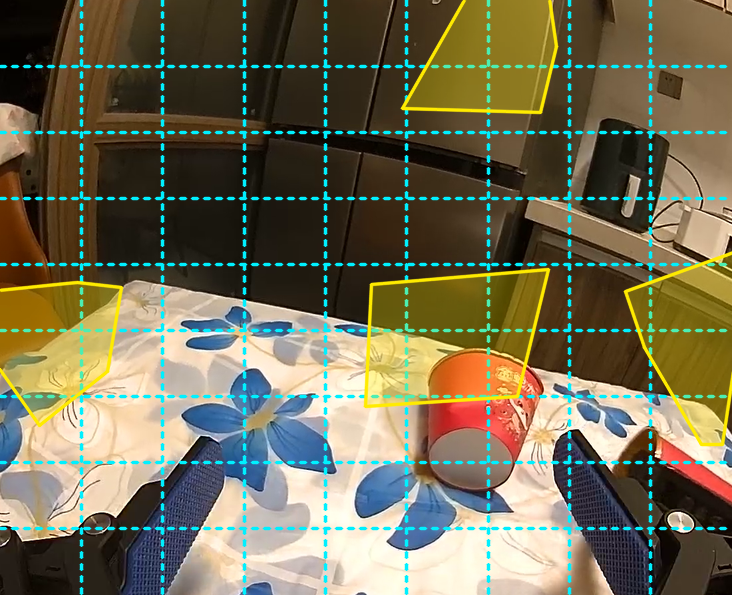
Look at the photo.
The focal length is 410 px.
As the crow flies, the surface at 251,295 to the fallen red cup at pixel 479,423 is 110.2 cm.
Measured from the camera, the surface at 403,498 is 20.7 cm away.
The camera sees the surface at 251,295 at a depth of 122.5 cm.
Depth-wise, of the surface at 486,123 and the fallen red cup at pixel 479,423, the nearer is the fallen red cup at pixel 479,423.
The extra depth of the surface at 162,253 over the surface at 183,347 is 71.4 cm.
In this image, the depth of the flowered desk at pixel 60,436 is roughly 17.8 cm.
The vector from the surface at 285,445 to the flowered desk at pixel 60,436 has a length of 14.3 cm.
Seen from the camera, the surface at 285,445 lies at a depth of 22.9 cm.
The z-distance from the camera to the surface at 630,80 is 100.4 cm.
